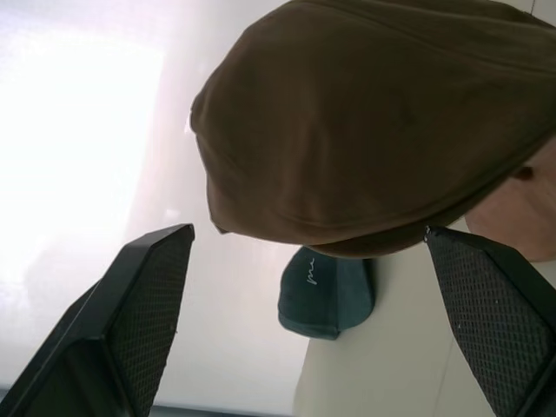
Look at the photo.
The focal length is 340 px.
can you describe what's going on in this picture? a brown flat cap fills much of the upper part of the view, close to the camera, with a dark green cap lying on a pale surface beyond it. two black gripper fingers with textured pads reach in from the bottom corners. there's a bright glare on the left and part of something brownish-pink at the right edge.
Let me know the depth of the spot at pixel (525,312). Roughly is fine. 64 millimetres.
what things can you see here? two caps, two gripper fingers, a pale surface, something brownish-pink at the edge
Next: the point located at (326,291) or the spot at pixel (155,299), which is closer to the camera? The spot at pixel (155,299).
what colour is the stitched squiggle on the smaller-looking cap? it's white.
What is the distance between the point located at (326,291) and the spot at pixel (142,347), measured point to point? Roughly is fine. 504 millimetres.
